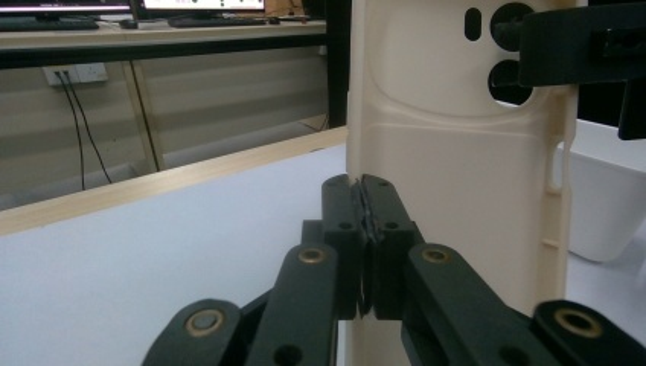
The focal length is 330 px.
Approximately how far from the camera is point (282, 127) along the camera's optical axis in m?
1.774

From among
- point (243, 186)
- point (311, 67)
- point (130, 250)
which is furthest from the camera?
point (311, 67)

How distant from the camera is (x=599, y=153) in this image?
323 millimetres

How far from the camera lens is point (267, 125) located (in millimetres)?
1707

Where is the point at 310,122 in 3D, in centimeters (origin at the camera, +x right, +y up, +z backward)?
(-6.6, 33.8, -187.2)

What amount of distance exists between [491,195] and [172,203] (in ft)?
1.026

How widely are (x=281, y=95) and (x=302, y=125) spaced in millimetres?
234

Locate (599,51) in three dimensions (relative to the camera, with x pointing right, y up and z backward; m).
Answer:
(0.072, 0.034, -0.085)

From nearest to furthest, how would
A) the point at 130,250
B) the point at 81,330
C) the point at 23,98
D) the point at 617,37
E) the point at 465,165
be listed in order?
the point at 617,37, the point at 465,165, the point at 81,330, the point at 130,250, the point at 23,98

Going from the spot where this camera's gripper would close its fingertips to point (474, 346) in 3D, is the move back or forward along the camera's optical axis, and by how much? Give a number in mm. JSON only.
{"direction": "back", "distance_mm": 64}

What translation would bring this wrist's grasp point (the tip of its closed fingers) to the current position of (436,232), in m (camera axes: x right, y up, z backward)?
(0.042, -0.016, -0.038)

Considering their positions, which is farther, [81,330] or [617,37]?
[81,330]

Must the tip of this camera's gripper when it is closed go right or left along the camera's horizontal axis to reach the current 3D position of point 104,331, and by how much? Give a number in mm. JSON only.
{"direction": "left", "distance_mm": 157}

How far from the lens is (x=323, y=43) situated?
1290mm

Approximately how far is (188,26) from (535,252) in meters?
1.568

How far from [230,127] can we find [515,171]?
1552mm

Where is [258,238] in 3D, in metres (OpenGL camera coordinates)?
(-0.059, -0.052, -0.309)

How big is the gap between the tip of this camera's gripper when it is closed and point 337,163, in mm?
335

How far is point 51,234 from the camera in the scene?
1.001ft

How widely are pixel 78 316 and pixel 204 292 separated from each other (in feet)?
0.279

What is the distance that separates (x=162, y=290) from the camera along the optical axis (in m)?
0.252

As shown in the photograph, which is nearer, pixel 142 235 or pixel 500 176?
pixel 500 176

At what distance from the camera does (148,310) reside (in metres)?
0.237

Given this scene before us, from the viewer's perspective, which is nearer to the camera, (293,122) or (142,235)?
(142,235)

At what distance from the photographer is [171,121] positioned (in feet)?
4.630

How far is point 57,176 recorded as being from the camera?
1.209 m

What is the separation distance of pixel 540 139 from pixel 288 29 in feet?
4.235
